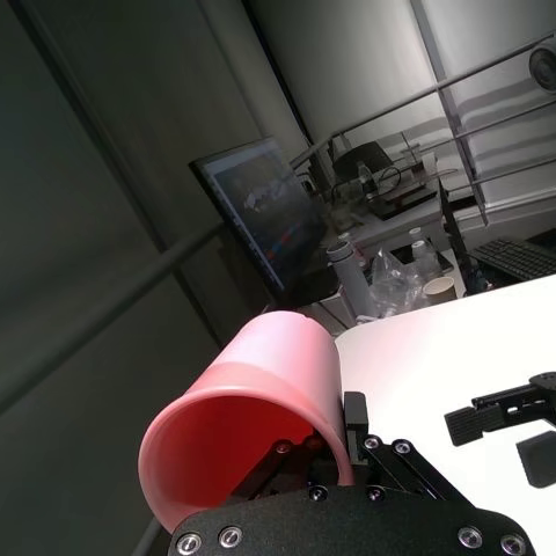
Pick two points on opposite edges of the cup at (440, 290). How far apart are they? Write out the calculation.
True size ~ 6.1 cm
Edge pixels: (426, 294), (453, 287)
Size in the image = sqrt((453 - 426)**2 + (294 - 287)**2) = 28 px
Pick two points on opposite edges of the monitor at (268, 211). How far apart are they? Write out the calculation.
True size ~ 35.8 cm
Edge pixels: (230, 150), (304, 267)
Size in the image = sqrt((304 - 230)**2 + (267 - 150)**2) = 138 px
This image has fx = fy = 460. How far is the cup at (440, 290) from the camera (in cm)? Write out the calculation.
Depth = focal length * true size / size in the image = 460 * 6.1 / 28 = 100.2 cm
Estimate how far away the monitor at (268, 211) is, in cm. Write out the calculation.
Depth = focal length * true size / size in the image = 460 * 35.8 / 138 = 119.3 cm
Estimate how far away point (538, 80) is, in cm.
243.6
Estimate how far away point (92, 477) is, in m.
0.891
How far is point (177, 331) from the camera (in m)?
1.294
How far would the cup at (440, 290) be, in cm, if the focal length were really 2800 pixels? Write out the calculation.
Depth = focal length * true size / size in the image = 2800 * 6.1 / 28 = 610.0 cm
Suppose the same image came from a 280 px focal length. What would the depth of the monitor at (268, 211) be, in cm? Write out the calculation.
Depth = focal length * true size / size in the image = 280 * 35.8 / 138 = 72.6 cm
